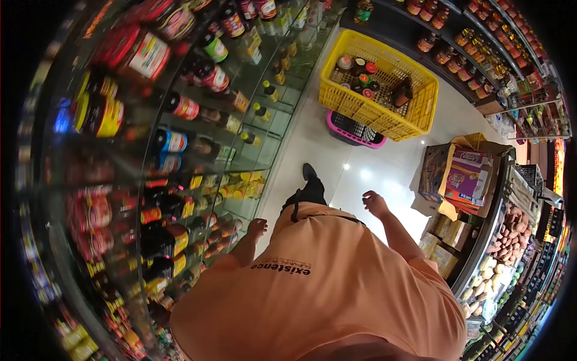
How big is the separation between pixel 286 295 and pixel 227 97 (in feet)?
2.254

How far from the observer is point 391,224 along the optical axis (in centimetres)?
54.2

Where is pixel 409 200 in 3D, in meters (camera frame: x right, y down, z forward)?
(1.079, 0.153, 1.497)

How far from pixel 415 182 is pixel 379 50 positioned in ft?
3.952

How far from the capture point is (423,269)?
324 millimetres

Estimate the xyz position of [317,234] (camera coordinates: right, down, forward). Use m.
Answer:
(0.047, 0.109, 0.384)

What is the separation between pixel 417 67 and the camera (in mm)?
643

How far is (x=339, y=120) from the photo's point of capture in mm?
1439

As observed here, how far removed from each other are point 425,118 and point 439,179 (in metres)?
0.759

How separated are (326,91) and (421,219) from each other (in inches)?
59.83

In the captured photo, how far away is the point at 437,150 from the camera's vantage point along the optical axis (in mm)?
1245

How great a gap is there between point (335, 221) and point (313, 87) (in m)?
1.411

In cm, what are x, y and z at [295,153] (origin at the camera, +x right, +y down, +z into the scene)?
(0.1, -24.8, 152.1)

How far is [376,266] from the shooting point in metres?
0.261

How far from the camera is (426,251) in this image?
1.386 metres

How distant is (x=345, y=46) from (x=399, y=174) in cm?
128.9

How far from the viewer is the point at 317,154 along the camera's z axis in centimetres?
150.4

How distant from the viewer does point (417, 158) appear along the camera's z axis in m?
1.460
